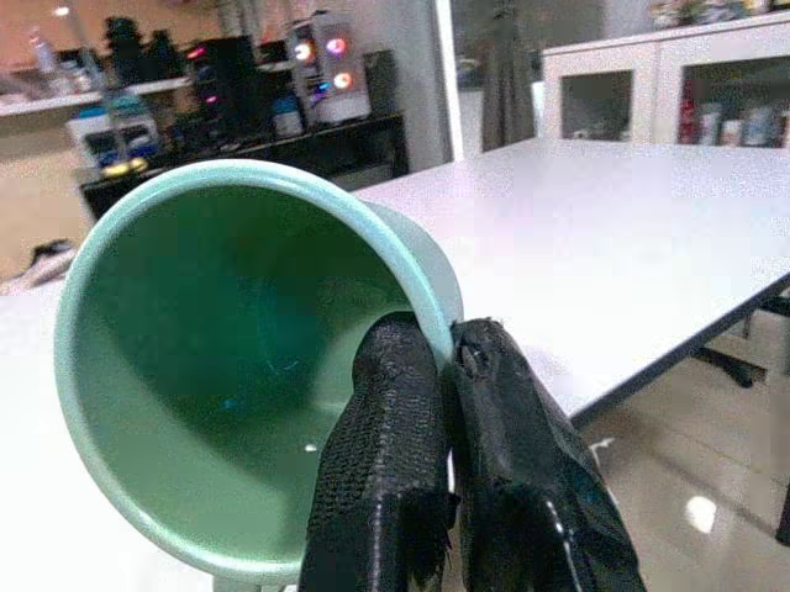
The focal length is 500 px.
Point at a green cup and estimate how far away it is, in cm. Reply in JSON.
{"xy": [226, 292], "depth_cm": 14.1}
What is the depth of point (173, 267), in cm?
10.6
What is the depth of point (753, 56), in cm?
96.2
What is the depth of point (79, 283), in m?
0.089
